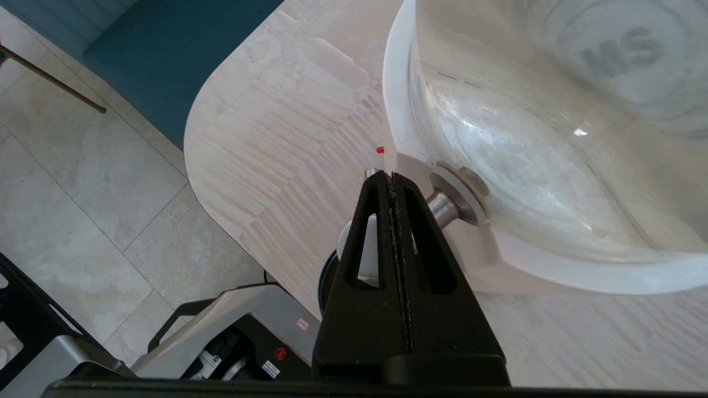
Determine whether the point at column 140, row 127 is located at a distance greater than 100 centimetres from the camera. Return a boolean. true
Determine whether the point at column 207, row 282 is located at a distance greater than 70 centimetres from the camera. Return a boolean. true
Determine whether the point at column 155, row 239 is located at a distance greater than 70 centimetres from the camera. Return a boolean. true
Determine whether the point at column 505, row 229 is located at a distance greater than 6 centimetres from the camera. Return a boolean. true
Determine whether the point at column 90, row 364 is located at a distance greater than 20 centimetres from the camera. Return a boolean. true
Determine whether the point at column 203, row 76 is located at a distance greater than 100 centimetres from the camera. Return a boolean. false
